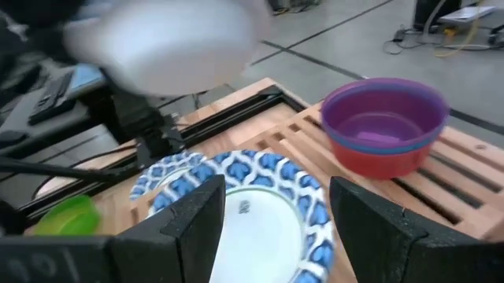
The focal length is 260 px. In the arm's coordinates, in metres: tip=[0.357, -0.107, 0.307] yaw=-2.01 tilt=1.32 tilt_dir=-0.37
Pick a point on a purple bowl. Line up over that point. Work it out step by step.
Purple bowl: at (386, 113)
Going straight down, the gripper lands: below the picture
Error right in the picture ~ 0.122 m
Error up in the picture ~ 0.194 m
Picture right, in the arm's axes = (cos(yaw), sin(yaw)) = (cos(-2.01), sin(-2.01)) = (-0.425, -0.905)
Picture up, in the arm's axes = (-sin(yaw), cos(yaw)) = (0.905, -0.425)
Move = error right * picture right + error up * picture up = 0.122 * (-0.425, -0.905) + 0.194 * (0.905, -0.425) = (0.124, -0.193) m
Goal = tip + move = (0.357, -0.107) + (0.124, -0.193) = (0.481, -0.300) m
Distance to move = sqrt(0.124**2 + (-0.193)**2) = 0.229 m
Lined up before moving (within 0.02 m)? 0.229 >= 0.02, so no
